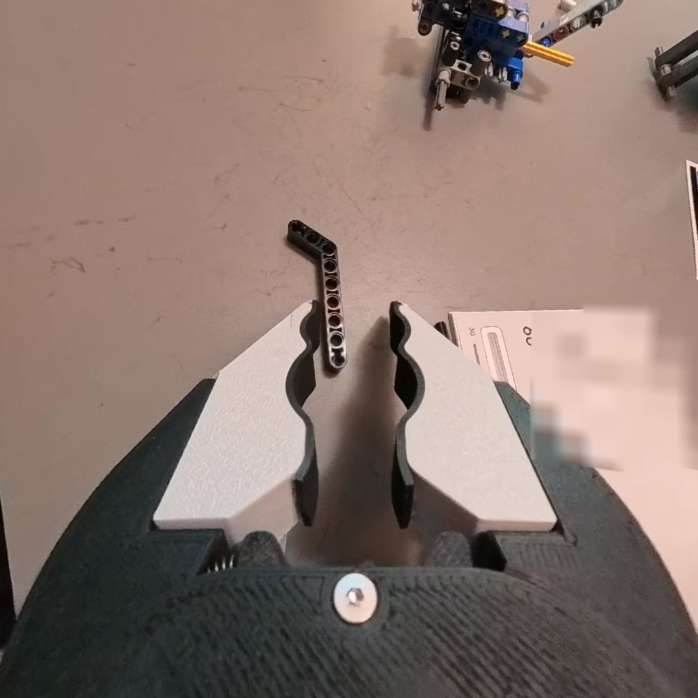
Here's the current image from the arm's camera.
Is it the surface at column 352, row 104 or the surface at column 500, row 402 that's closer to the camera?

The surface at column 500, row 402

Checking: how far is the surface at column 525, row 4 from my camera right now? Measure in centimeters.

Around 18.5 centimetres

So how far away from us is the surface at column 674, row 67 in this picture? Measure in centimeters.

Around 23.7 centimetres

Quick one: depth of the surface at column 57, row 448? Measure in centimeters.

Around 12.7 centimetres

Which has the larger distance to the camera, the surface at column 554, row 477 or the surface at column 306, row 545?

The surface at column 306, row 545

